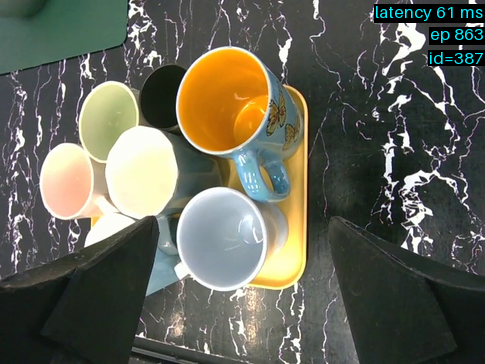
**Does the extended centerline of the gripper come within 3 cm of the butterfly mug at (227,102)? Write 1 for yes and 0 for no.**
0

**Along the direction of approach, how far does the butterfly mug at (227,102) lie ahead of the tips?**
approx. 17.8 cm

